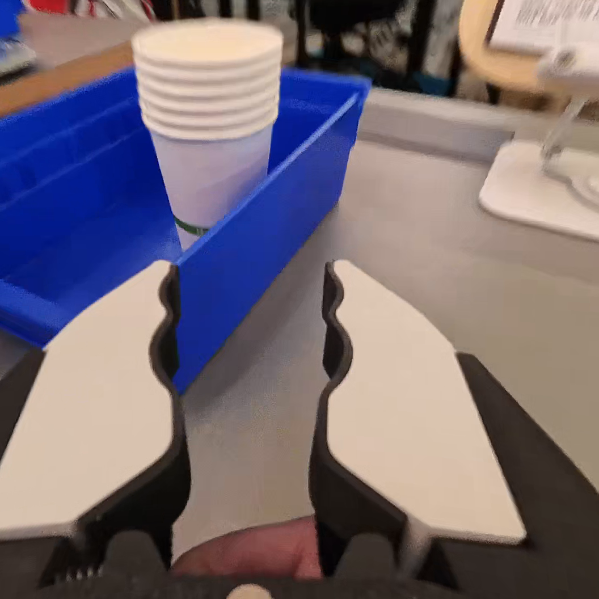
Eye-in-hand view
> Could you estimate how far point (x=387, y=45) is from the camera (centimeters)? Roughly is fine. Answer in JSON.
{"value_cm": 295}
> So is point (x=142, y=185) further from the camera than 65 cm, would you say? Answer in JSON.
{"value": false}
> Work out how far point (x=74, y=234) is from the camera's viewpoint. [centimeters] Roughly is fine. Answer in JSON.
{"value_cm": 38}
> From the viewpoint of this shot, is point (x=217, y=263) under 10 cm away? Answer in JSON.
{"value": false}
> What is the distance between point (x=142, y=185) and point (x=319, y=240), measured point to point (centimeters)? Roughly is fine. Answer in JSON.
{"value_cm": 19}
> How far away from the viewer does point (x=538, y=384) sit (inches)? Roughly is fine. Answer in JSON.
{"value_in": 11}
